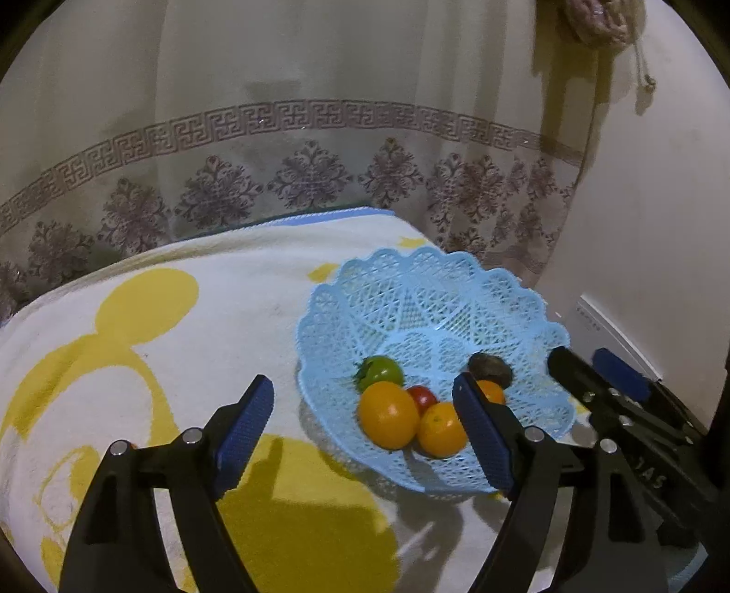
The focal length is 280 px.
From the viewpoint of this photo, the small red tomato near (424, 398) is 18.0cm away.
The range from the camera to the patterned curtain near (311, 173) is 43.9cm.
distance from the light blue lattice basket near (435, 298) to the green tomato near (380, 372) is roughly 11.4cm
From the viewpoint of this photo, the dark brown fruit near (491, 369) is 19.9cm away.
